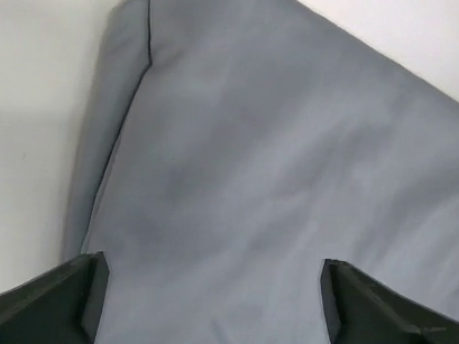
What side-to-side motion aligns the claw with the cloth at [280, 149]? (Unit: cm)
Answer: 4.1 to the right
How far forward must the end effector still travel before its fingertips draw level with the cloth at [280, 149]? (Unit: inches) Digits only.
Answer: 6.2
